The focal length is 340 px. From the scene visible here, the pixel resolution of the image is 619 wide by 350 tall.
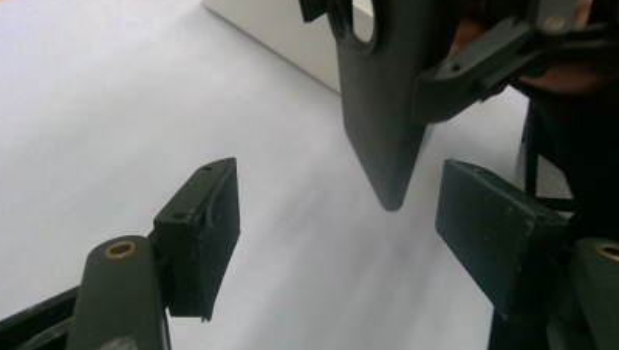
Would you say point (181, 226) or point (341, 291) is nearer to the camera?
point (181, 226)

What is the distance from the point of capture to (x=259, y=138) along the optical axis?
29.4 centimetres

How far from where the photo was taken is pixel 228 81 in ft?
1.048

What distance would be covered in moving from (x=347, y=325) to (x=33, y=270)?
198mm

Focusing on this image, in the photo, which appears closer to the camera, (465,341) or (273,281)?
(273,281)

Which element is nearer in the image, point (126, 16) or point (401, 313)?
point (401, 313)

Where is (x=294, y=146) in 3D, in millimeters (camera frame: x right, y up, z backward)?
(-13, 26, -303)

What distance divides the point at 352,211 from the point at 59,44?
28.8 cm

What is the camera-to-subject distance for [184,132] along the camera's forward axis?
0.274 m

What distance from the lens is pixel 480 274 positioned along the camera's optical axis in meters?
0.089

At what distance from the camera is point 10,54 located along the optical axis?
26.1 centimetres

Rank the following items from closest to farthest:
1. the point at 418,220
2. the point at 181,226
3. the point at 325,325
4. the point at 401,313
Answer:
1. the point at 181,226
2. the point at 325,325
3. the point at 401,313
4. the point at 418,220

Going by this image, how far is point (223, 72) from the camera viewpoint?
1.063 ft

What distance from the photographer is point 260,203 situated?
0.261 m

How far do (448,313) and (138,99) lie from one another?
1.000ft

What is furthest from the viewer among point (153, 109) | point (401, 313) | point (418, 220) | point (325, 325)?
point (418, 220)

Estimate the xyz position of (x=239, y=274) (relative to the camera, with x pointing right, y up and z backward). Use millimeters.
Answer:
(-48, -68, -227)

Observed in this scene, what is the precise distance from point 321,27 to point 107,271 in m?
0.302

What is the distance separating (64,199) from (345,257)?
0.201 metres

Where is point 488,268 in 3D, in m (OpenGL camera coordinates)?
(0.046, -0.024, -0.086)

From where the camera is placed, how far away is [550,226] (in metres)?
0.070

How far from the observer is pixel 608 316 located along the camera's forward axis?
0.173 ft

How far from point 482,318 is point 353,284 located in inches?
4.46
